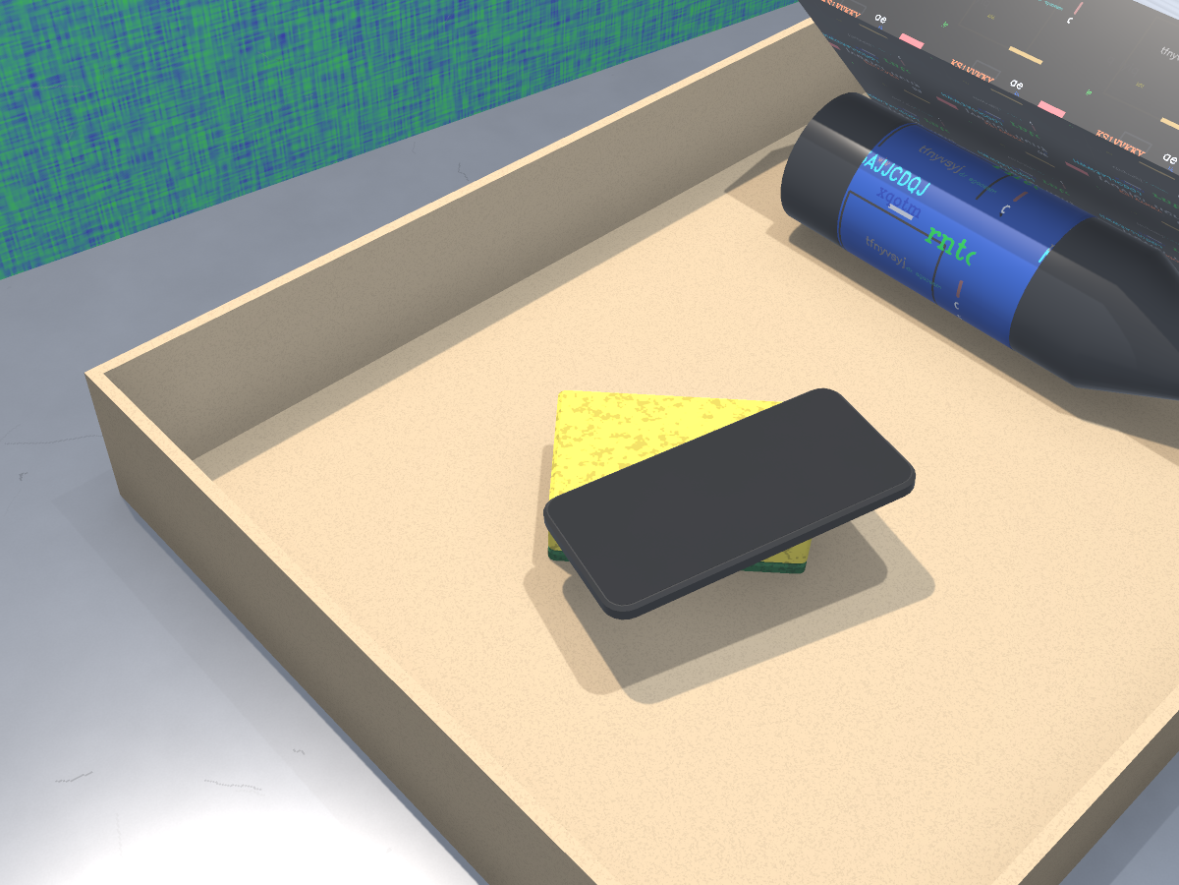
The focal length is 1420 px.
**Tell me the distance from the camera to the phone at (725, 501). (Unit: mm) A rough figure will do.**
Approx. 581 mm.

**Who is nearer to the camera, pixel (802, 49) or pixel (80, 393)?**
Pixel (80, 393).

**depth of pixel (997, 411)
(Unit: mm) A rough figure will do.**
Approx. 699 mm.

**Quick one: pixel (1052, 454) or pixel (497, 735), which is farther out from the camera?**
Pixel (1052, 454).

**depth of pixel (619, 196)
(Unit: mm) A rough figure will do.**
Approx. 780 mm.

